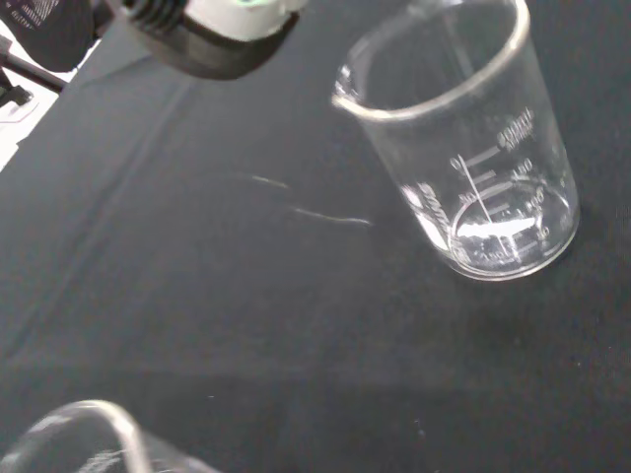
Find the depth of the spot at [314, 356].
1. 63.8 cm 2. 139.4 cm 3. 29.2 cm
3
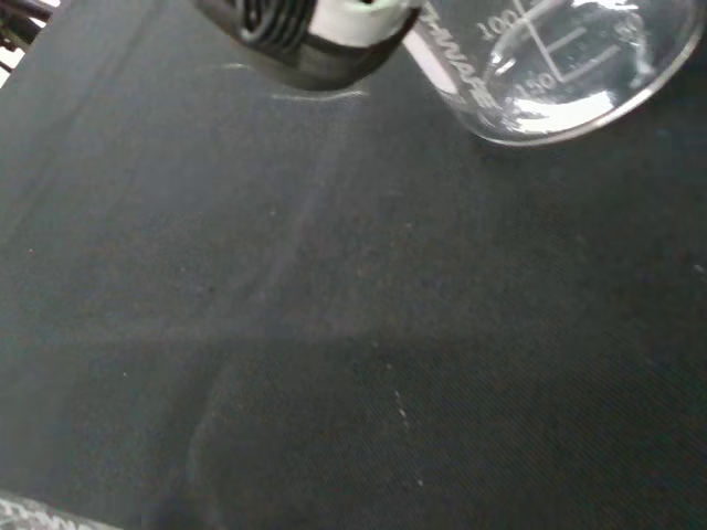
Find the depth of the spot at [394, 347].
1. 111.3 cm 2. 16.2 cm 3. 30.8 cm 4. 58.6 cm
2
